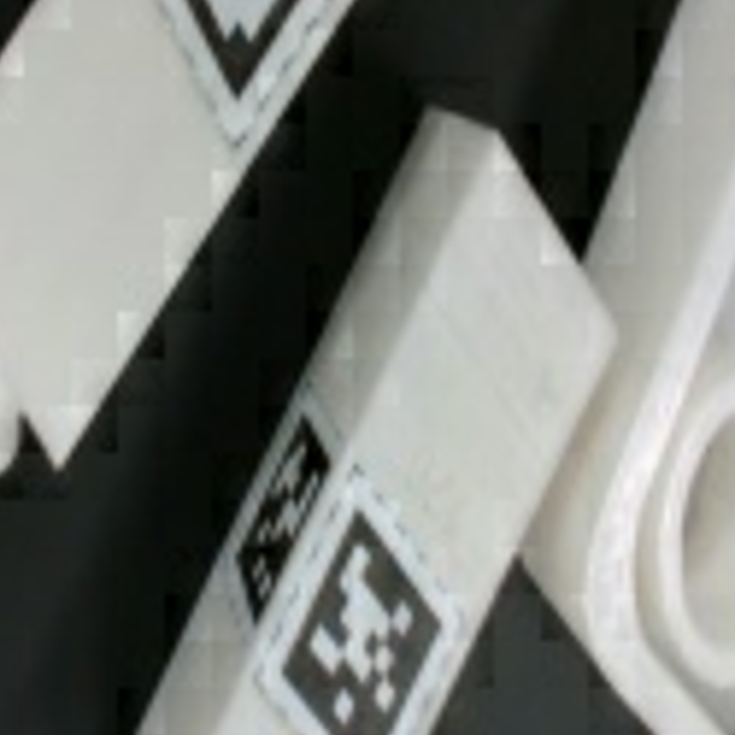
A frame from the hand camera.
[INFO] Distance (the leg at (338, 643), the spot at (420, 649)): 1.4 cm
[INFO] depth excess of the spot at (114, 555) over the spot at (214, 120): 3.5 cm
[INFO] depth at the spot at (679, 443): 16.3 cm
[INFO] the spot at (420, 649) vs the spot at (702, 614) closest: The spot at (420, 649)
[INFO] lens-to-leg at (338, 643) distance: 15.3 cm
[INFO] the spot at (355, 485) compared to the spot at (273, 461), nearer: The spot at (355, 485)
